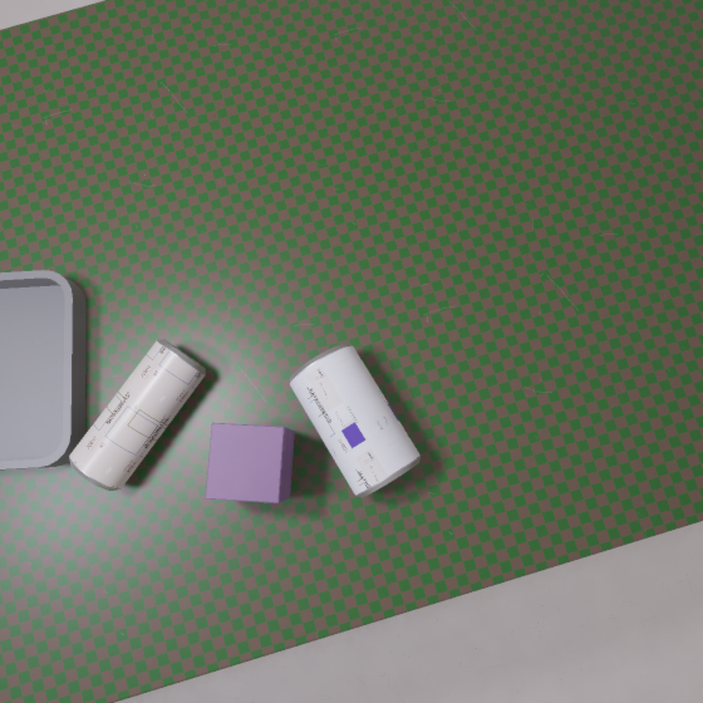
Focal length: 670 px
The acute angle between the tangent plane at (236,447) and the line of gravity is 90 deg.
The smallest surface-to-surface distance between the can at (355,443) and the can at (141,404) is 7.9 centimeters.
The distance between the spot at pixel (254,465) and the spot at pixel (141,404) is 11.8 centimeters.
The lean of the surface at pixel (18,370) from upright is 90 deg.
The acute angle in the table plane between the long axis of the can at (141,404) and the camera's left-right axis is 55 deg.
